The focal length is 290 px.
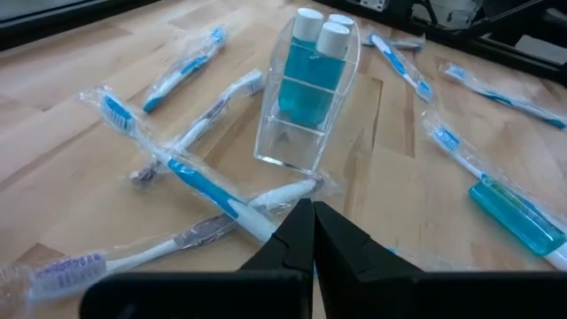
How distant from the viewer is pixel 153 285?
1.40 inches

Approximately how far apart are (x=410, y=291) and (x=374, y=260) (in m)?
0.026

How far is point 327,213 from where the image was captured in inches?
3.63

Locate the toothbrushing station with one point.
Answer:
(309, 97)

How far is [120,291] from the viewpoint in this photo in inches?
1.41

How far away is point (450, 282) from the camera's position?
0.035m

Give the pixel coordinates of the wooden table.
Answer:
(190,215)

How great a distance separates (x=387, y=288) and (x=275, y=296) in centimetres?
2.0

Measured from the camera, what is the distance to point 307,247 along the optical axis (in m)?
0.071

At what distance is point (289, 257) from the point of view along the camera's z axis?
0.211 ft

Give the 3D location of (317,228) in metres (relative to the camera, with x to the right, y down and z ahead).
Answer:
(0.010, 0.020, 0.087)

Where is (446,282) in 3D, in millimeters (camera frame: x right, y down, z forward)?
(20, 15, 35)

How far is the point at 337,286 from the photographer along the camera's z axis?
73 millimetres

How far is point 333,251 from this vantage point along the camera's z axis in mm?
74
